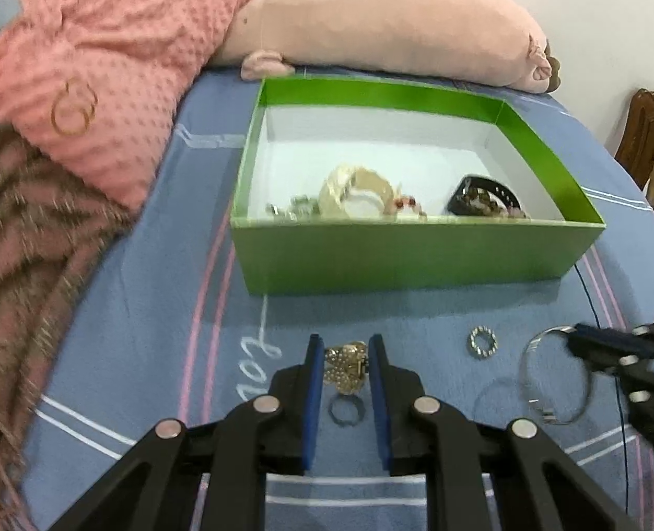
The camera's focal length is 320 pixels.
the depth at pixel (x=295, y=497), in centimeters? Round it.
About 14 centimeters.
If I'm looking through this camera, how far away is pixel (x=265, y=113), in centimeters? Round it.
About 30 centimeters.
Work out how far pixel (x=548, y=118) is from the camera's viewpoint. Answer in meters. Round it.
About 0.48 meters.
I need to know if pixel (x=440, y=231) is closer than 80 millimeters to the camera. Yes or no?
No.
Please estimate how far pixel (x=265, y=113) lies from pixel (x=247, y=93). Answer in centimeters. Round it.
About 16 centimeters.
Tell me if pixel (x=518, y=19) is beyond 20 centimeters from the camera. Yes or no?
Yes.
